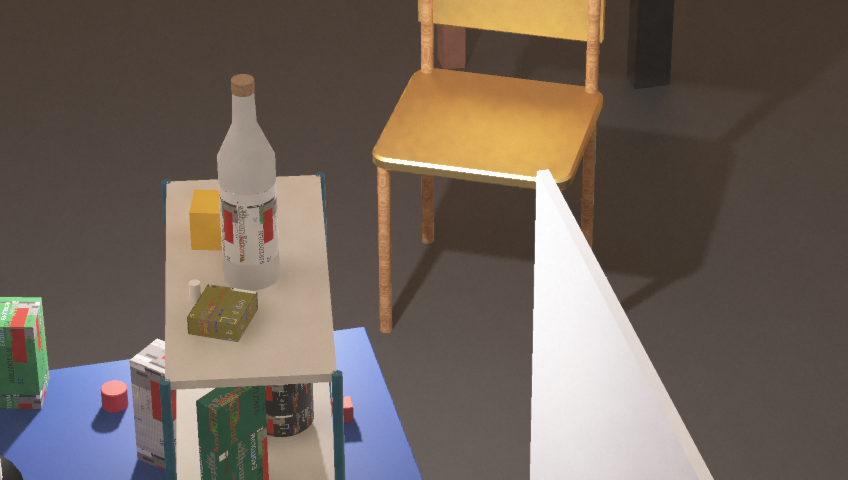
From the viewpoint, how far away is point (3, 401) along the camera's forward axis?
4212mm

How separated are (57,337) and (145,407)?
1.90 m

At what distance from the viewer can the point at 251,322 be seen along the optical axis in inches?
135.91

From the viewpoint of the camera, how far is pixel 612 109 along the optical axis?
6.74 metres

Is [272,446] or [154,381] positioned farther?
[154,381]

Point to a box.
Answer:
[222,313]

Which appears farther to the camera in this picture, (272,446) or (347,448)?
(347,448)

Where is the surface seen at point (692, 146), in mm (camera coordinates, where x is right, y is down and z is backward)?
(671, -234, -6587)

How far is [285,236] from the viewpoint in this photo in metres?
3.63

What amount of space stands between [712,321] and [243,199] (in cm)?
266.8

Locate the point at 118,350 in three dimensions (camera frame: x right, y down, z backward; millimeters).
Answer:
(-679, 246, -5856)

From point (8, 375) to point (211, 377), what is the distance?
922 mm

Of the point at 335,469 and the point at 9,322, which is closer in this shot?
the point at 335,469

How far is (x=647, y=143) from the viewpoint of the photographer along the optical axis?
660.1cm

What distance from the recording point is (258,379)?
10.995 ft

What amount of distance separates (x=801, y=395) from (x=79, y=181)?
188.8 centimetres

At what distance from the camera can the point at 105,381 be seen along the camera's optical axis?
428.2 cm

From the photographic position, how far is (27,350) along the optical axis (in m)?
4.16

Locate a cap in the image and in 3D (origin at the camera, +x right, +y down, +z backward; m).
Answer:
(194, 290), at (-0.303, 0.067, -3.479)
